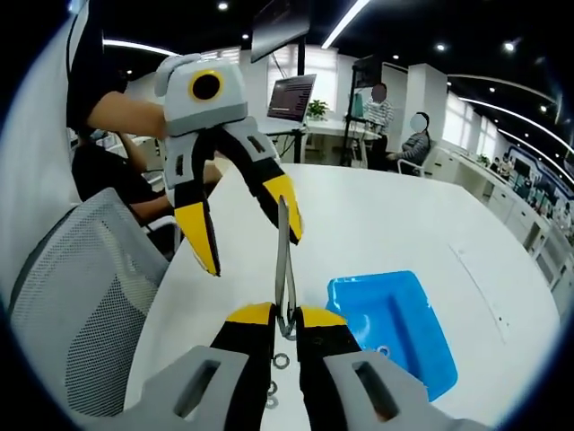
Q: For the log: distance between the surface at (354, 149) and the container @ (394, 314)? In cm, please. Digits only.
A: 231.3
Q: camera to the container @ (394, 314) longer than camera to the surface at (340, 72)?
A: no
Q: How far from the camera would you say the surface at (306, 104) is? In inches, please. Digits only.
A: 26.0
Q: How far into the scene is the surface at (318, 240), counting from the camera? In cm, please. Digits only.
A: 33.5
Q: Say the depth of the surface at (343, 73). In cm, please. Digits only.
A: 318.9
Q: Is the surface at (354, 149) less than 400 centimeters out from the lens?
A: yes
